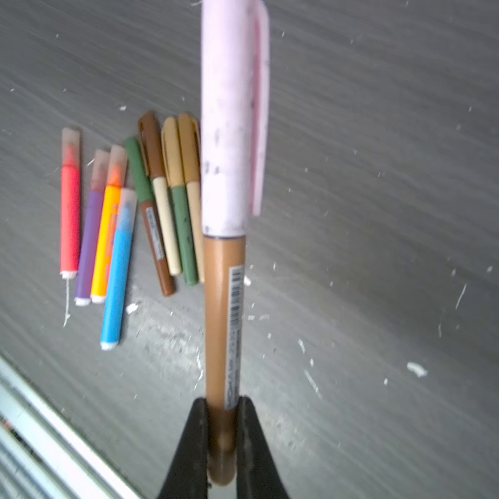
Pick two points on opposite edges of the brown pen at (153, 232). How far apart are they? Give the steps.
Physical size ≈ 13.6 cm
Endpoints: (128, 137), (170, 295)
Size in the image = √((170 − 128)² + (295 − 137)²) = 163 px
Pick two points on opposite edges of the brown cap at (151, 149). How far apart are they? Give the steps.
Physical size ≈ 5.6 cm
Endpoints: (145, 113), (156, 177)
Size in the image = √((156 − 145)² + (177 − 113)²) = 65 px
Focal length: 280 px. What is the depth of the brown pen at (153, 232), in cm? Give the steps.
Depth = focal length × physical size ÷ size in the image = 280 × 13.6 ÷ 163 = 23.4 cm
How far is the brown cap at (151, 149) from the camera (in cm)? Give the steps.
Depth = focal length × physical size ÷ size in the image = 280 × 5.6 ÷ 65 = 24.1 cm
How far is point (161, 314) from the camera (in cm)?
24.6
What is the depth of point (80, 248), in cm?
26.7
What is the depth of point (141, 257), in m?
0.254
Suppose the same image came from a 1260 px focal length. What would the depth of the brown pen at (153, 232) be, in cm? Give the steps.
Depth = focal length × physical size ÷ size in the image = 1260 × 13.6 ÷ 163 = 105.1 cm
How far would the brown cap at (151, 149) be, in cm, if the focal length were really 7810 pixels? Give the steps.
Depth = focal length × physical size ÷ size in the image = 7810 × 5.6 ÷ 65 = 672.9 cm
